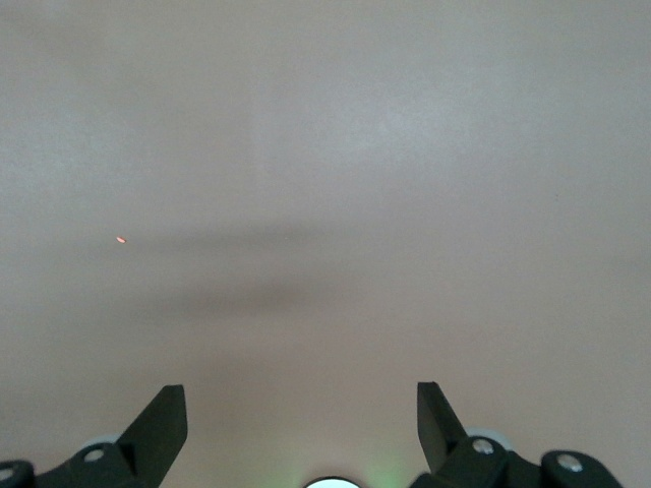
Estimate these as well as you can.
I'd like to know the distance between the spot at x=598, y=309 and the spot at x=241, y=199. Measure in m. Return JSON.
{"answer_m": 0.614}
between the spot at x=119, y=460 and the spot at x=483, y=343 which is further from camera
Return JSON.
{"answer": "spot at x=483, y=343"}
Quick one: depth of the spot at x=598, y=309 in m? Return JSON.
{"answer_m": 0.648}
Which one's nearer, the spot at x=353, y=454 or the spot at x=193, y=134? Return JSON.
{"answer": "spot at x=193, y=134"}
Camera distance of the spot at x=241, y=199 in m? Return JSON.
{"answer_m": 0.626}
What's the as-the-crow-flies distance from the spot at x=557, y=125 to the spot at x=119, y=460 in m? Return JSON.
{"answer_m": 0.677}
